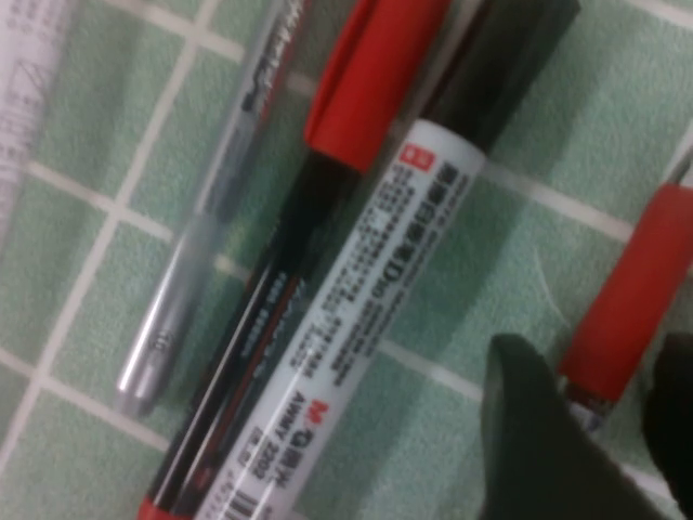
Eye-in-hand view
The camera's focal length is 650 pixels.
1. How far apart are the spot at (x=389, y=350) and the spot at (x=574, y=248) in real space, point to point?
4.3 cm.
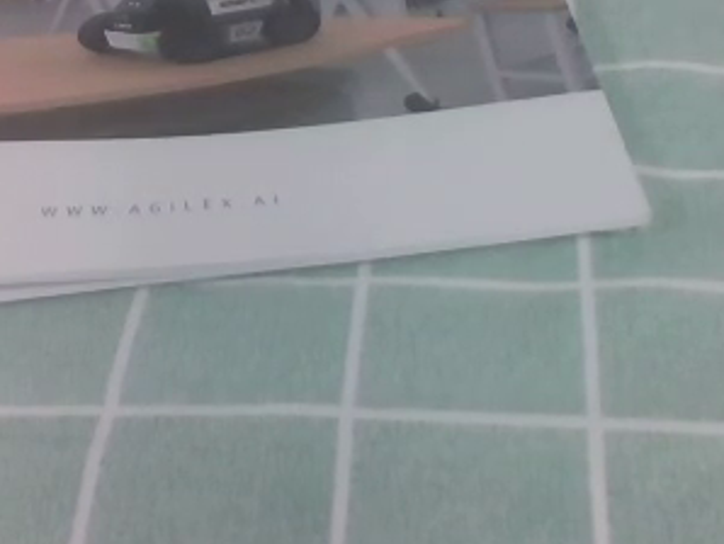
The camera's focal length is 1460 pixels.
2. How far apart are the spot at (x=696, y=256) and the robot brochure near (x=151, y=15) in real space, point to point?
15.4 cm.
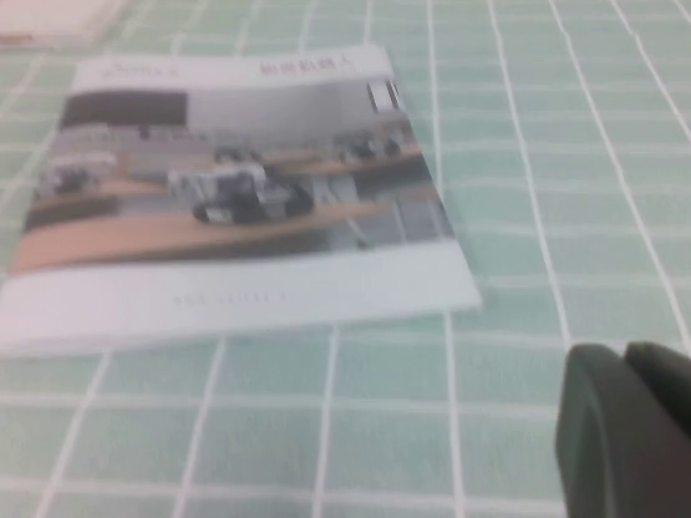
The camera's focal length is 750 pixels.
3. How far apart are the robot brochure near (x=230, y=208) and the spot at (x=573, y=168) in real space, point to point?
18.4 cm.
